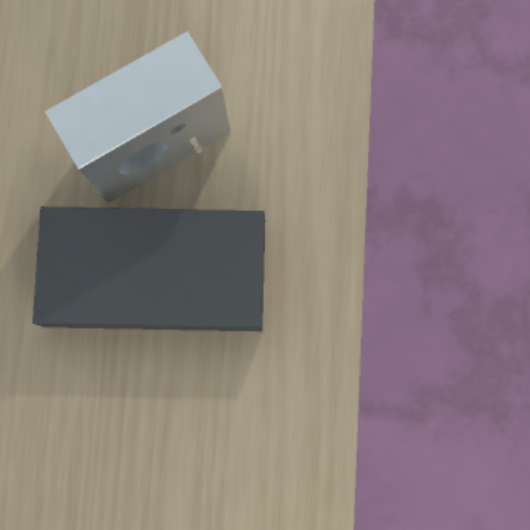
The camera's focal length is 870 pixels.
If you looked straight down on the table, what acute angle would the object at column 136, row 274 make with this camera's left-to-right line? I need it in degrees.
approx. 1°
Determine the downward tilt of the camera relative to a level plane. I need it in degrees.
approx. 80°
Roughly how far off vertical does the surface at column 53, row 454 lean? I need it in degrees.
approx. 90°
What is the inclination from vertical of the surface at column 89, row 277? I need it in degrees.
approx. 90°
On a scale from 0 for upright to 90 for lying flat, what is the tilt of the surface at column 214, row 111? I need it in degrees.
approx. 0°
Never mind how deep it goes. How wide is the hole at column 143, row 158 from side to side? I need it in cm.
approx. 4 cm
